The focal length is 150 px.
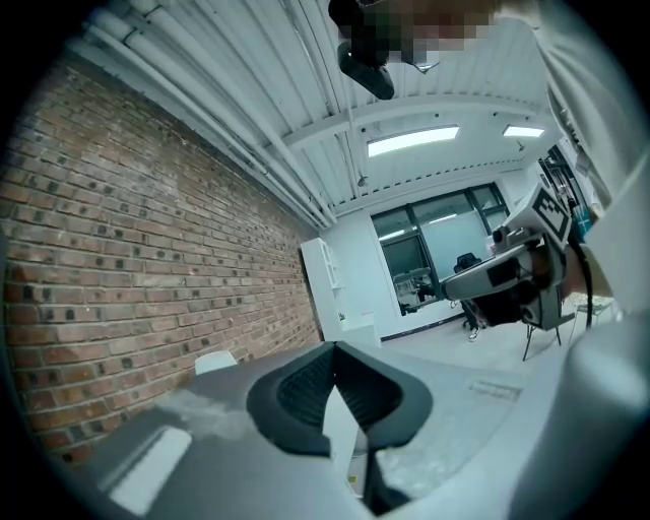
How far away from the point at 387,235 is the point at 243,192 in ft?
8.962

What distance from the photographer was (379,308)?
2658 millimetres

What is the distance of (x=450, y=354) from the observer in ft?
4.653

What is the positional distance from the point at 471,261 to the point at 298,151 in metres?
2.924

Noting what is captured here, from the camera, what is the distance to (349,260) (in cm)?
286.3

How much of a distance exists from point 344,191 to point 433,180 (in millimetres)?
1800

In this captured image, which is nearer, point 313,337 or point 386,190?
point 313,337

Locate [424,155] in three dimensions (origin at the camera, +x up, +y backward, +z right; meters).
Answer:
(1.748, -1.934, 1.531)

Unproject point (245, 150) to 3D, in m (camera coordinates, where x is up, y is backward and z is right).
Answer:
(0.941, -1.007, -0.693)

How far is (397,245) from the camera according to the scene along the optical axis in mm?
2960

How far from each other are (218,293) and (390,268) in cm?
290.6

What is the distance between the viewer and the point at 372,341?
1.543 m

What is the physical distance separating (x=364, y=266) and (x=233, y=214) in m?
2.289

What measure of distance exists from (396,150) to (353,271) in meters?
2.110

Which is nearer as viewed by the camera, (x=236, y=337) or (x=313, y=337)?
(x=236, y=337)

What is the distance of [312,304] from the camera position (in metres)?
1.816

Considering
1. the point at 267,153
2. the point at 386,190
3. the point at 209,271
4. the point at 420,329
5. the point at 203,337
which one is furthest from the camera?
the point at 386,190

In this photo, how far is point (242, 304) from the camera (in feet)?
2.822

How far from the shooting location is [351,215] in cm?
293.1

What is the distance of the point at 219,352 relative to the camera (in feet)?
1.589

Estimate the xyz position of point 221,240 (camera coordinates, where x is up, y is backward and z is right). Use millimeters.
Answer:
(149, -837, -667)

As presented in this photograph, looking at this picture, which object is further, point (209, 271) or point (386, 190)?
point (386, 190)

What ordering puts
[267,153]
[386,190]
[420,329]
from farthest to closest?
[386,190], [420,329], [267,153]
